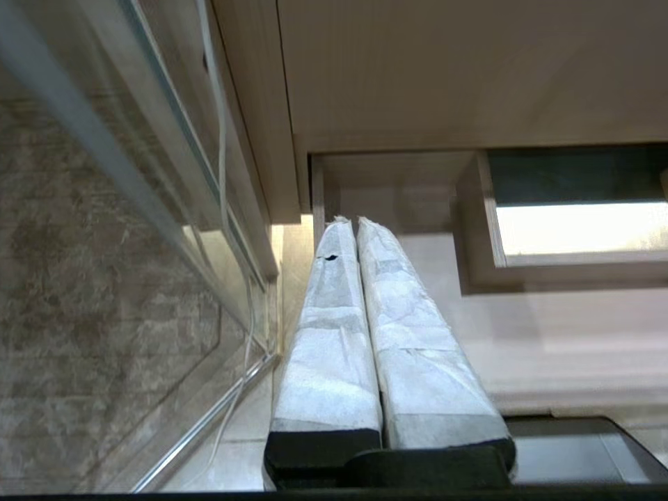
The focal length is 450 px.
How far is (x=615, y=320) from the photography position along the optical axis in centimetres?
76.4

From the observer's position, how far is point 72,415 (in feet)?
2.855

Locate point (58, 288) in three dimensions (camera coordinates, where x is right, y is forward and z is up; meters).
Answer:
(-0.615, 0.967, -0.085)

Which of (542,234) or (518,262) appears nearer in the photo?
(518,262)

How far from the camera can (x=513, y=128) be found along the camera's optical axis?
606 mm

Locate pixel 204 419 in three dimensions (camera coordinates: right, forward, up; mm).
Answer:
(-259, 876, -335)

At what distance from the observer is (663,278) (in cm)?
76.7

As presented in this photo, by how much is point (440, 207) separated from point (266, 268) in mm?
363

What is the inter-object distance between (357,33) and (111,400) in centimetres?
82.8

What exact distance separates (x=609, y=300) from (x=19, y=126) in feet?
4.487

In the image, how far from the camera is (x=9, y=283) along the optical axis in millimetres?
966

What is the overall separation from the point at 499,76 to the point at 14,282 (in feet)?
3.416

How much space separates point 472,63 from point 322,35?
0.163m

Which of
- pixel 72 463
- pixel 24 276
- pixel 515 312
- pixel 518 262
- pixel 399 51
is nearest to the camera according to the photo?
pixel 399 51

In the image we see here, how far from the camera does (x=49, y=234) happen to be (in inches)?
39.91

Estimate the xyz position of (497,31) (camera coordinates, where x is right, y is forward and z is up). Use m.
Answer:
(0.154, 0.440, 0.208)

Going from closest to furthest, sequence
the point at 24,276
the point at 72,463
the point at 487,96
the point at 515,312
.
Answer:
the point at 487,96 < the point at 515,312 < the point at 72,463 < the point at 24,276

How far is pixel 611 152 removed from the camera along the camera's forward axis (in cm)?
91.0

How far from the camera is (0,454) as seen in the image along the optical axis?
845 mm

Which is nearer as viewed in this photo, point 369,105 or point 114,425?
point 369,105

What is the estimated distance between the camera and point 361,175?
2.519 ft

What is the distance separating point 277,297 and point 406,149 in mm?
469

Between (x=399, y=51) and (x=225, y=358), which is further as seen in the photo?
(x=225, y=358)
